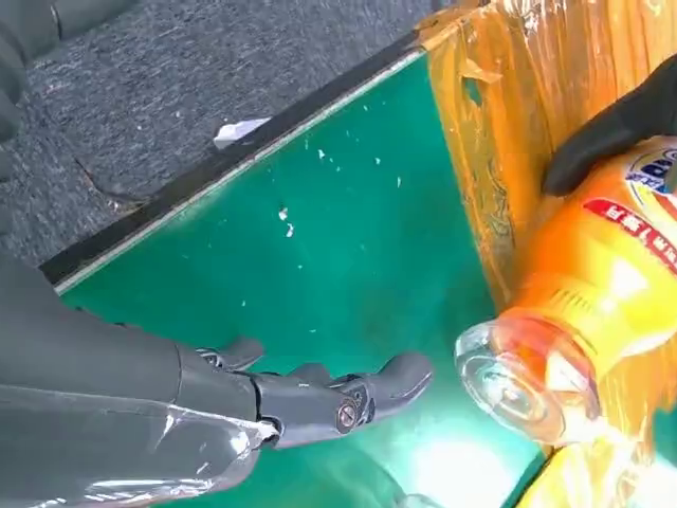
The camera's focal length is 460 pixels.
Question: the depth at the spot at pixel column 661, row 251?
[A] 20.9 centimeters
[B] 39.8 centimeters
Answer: [A]

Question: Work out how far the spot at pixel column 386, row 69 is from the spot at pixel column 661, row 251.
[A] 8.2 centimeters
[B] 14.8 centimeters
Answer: [B]

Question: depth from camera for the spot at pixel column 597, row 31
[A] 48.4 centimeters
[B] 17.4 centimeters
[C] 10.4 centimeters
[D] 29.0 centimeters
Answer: [D]

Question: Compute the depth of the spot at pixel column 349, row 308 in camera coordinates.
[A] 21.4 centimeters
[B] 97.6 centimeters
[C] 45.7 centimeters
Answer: [A]

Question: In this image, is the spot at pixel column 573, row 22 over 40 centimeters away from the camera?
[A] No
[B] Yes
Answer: [A]

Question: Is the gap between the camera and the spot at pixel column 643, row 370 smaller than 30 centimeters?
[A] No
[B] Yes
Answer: [A]

